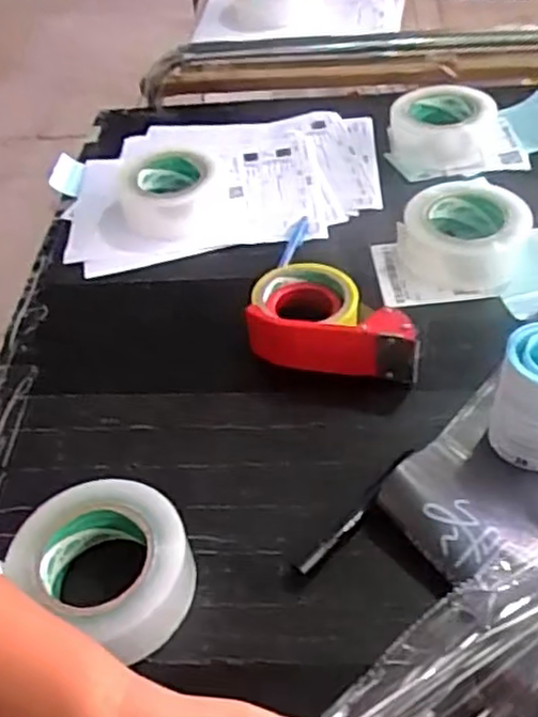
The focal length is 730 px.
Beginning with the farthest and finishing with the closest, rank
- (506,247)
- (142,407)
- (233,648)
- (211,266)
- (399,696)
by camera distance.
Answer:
(211,266) > (506,247) > (142,407) > (233,648) > (399,696)

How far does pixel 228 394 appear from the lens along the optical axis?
0.67m

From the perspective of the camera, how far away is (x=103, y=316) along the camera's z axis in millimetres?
774

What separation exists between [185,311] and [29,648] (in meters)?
0.43

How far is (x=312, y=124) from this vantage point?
1.00 m

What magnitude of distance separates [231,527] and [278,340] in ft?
0.60

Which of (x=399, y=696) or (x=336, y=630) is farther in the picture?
(x=336, y=630)

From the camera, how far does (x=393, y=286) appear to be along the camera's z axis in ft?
2.52

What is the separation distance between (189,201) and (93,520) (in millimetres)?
431

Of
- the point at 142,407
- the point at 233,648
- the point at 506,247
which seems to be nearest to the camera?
the point at 233,648

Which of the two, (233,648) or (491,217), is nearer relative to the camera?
(233,648)

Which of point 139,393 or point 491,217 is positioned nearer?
point 139,393

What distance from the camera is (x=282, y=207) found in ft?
2.89

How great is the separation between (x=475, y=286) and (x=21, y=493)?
18.65 inches

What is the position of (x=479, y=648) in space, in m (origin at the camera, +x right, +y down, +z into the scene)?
(0.119, 0.164, 0.407)

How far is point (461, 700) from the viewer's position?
401 millimetres

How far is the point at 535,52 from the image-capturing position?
3.376 feet

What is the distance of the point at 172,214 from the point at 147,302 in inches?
5.01

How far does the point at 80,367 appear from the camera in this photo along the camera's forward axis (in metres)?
0.72

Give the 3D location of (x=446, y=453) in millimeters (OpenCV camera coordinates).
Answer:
(146, 78, 595)

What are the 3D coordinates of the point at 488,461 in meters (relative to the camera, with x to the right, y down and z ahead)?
(0.180, 0.084, 0.592)

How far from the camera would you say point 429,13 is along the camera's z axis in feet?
4.05

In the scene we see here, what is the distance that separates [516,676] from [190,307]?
0.48 meters
